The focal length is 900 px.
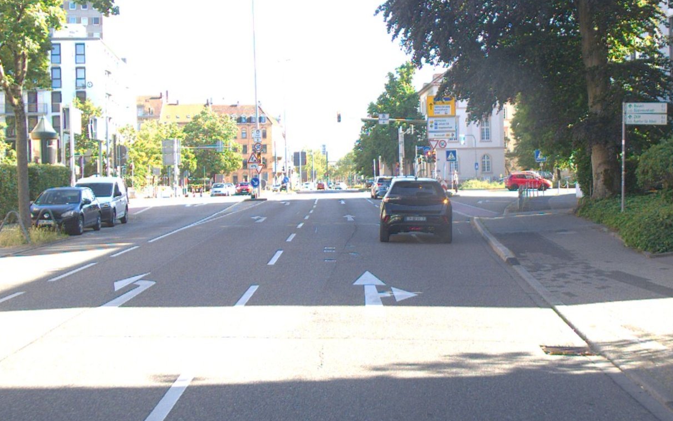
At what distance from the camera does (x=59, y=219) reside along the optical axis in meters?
28.1

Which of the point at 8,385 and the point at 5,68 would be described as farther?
the point at 5,68

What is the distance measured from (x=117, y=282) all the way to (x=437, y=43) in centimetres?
1679

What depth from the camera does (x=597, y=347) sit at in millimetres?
8595

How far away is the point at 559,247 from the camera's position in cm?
1816

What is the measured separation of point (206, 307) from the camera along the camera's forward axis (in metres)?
11.1

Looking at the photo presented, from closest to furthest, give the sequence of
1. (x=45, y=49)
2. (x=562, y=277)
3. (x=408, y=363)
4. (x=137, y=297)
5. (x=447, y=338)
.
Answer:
1. (x=408, y=363)
2. (x=447, y=338)
3. (x=137, y=297)
4. (x=562, y=277)
5. (x=45, y=49)

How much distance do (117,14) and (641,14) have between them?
54.0 ft

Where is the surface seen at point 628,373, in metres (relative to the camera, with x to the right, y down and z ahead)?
(2.39, 1.27, 7.35)

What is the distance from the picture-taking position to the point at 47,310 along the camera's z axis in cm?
1116

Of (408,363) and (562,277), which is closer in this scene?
(408,363)

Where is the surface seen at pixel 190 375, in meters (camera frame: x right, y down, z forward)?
(-1.17, 1.26, 7.30)

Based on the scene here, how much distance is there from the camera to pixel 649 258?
52.4ft

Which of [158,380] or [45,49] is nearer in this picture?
[158,380]

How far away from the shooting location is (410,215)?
21027 millimetres

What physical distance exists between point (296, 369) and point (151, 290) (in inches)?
227

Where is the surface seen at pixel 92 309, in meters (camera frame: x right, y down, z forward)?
(-2.97, 1.14, 11.07)

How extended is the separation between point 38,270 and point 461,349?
10731 mm

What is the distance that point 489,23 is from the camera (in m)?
33.9

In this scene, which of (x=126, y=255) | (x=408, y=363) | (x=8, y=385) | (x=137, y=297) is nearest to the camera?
(x=8, y=385)

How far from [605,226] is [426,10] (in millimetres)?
9162

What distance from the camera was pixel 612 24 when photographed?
2773 centimetres

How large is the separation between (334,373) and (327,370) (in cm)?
9
